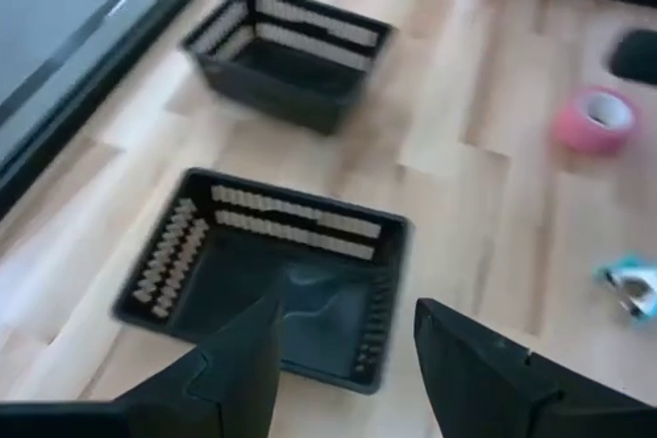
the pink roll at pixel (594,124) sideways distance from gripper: right by 9 in
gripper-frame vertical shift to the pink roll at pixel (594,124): up by 1 in
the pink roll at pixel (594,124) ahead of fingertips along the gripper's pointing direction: 11 in
